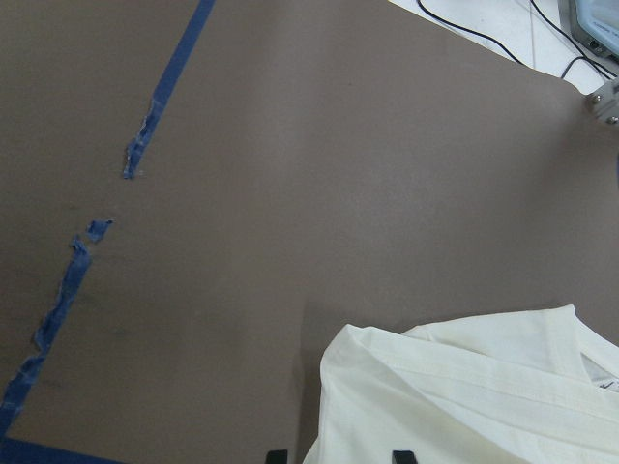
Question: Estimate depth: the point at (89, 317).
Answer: 22.4cm

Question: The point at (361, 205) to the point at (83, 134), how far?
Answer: 17.7cm

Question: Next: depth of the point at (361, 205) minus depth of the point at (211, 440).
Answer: 8.7cm

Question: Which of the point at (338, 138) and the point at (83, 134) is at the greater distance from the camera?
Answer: the point at (338, 138)

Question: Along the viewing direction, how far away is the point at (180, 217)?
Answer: 26.0cm

